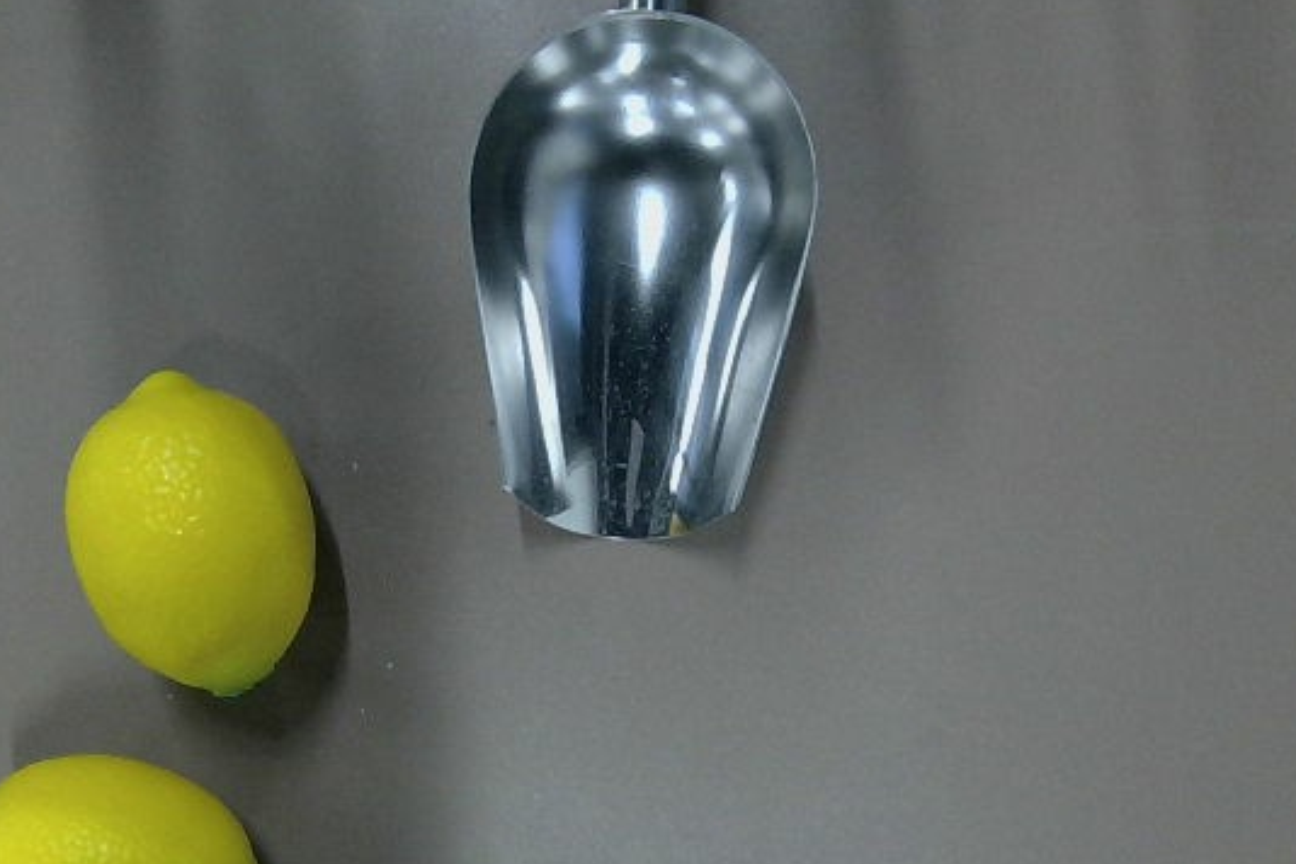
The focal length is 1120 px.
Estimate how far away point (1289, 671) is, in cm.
35.1
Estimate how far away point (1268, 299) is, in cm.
34.9
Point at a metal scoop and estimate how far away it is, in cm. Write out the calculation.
Location: (644, 161)
Edges: (474, 235), (809, 235)
Apparent size = 809 − 474 = 335 px
Actual size ≈ 9.6 cm
Depth = focal length × actual size ÷ apparent size = 1120 × 9.6 ÷ 335 = 32.1 cm
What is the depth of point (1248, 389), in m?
0.350
